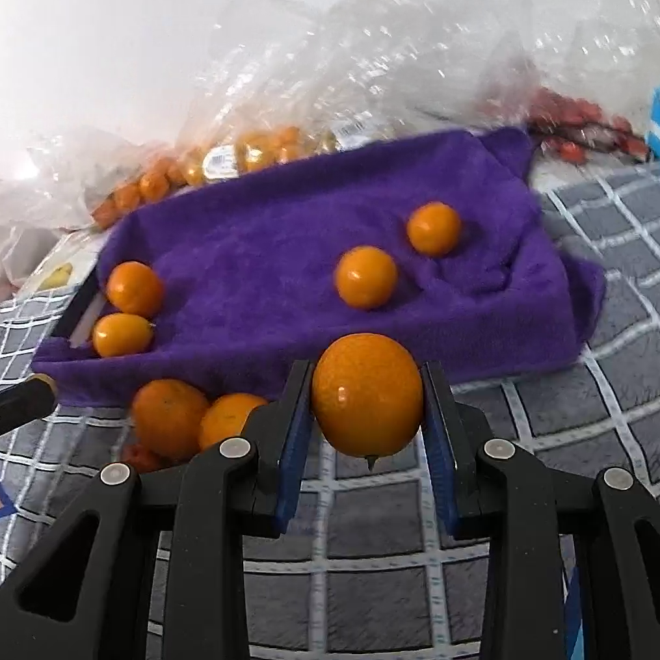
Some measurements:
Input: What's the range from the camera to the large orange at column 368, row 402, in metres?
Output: 0.098 m.
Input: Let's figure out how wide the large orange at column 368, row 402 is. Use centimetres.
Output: 3.0 cm.
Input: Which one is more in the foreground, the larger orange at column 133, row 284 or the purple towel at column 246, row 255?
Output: The larger orange.
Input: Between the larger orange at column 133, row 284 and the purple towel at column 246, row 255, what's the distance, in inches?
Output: 3.5 in.
